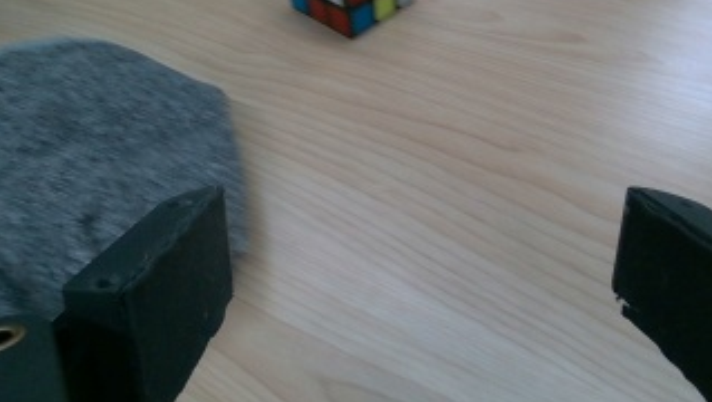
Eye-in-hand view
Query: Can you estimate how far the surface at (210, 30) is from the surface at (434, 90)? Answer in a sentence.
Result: As the crow flies, the surface at (434, 90) to the surface at (210, 30) is 147 millimetres.
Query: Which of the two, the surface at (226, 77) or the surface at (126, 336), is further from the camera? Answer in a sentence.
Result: Of the surface at (226, 77) and the surface at (126, 336), the camera is farther from the surface at (226, 77).
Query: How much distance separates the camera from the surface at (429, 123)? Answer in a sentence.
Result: The range from the camera to the surface at (429, 123) is 233 millimetres.
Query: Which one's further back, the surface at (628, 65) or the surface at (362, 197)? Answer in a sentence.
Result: From the camera's viewpoint, the farther of the surface at (628, 65) and the surface at (362, 197) is the surface at (628, 65).
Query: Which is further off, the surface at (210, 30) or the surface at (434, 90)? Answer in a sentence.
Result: Of the two, the surface at (210, 30) and the surface at (434, 90), the farther is the surface at (210, 30).
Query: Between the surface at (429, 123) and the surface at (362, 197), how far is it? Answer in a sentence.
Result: The segment joining the surface at (362, 197) and the surface at (429, 123) has a length of 53 millimetres.
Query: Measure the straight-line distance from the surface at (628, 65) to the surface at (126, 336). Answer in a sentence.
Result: The distance from the surface at (628, 65) to the surface at (126, 336) is 264 millimetres.
